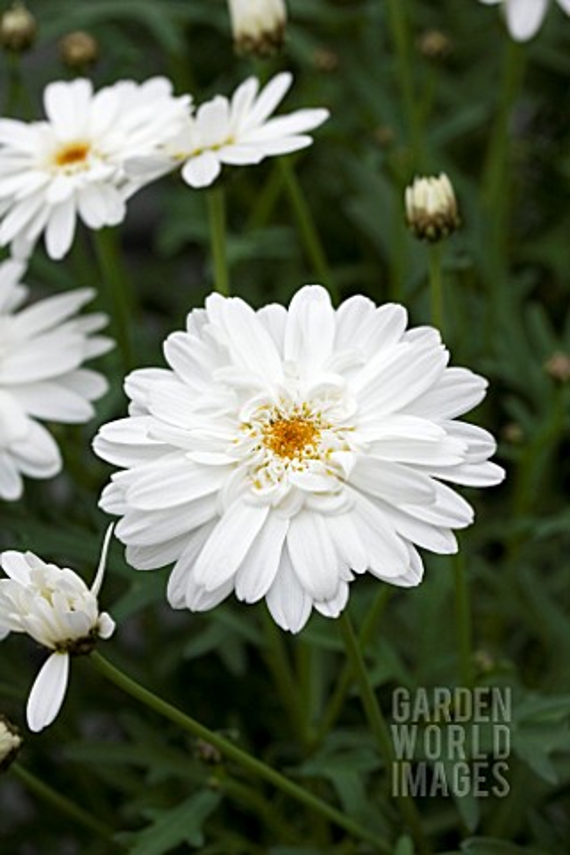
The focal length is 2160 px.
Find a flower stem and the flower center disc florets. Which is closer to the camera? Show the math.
Flower stem: at (501, 175), depth ≈ 45.0 cm
Flower center disc florets: at (293, 444), depth ≈ 31.9 cm
Compare the depths: 31.9 < 45.0
Closer: flower center disc florets
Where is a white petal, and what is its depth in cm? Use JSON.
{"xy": [262, 560], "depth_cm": 30.5}
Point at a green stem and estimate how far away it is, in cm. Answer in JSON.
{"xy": [307, 228], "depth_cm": 40.9}
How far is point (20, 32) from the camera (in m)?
0.419
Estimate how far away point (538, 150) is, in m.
0.532
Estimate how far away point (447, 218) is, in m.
0.356
